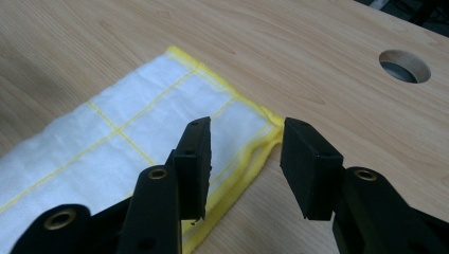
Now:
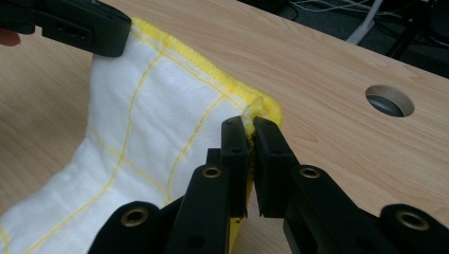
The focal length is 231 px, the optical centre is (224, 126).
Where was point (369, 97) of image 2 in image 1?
[382, 63]
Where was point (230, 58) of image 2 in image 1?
[236, 17]
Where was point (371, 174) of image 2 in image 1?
[379, 138]
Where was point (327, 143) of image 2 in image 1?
[335, 106]
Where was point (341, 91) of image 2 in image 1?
[353, 55]
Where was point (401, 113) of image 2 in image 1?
[415, 81]
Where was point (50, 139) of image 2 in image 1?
[44, 90]
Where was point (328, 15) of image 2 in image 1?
out of view
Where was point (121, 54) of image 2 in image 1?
moved
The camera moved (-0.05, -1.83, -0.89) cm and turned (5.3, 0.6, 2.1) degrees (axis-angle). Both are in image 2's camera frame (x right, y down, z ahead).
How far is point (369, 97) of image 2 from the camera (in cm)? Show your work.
Match in image 1: (382, 63)
Lens distortion: small
Without the rotation = (382, 63) rotated by (-5.3, -0.6, -2.1) degrees = (373, 80)
Parallax in y = 80 - 97 = -17 px
Pixels from centre = 80 - 126 = -46 px
Depth = (focal length · move down - pixels from centre · move ahead) / parallax = (231 · (-1.83) - (-46) · (-0.89)) / (-17) = (-422.73 - 40.94) / (-17) = -463.67 / (-17) = 27.3 cm
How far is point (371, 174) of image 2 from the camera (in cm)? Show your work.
Match in image 1: (379, 138)
Lens distortion: small
Without the rotation = (379, 138) rotated by (-5.3, -0.6, -2.1) degrees = (377, 154)
Parallax in y = 154 - 174 = -20 px
Pixels from centre = 154 - 126 = 28 px
Depth = (focal length · move down - pixels from centre · move ahead) / parallax = (231 · (-1.83) - 28 · (-0.89)) / (-20) = (-422.73 - (-24.92)) / (-20) = -397.81 / (-20) = 19.9 cm
